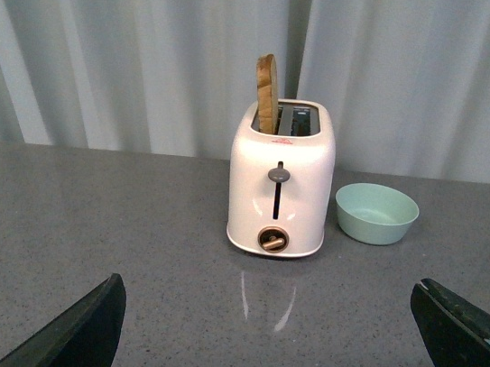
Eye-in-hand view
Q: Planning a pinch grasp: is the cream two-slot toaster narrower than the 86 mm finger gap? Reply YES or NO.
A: NO
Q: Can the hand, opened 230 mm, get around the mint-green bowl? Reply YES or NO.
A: YES
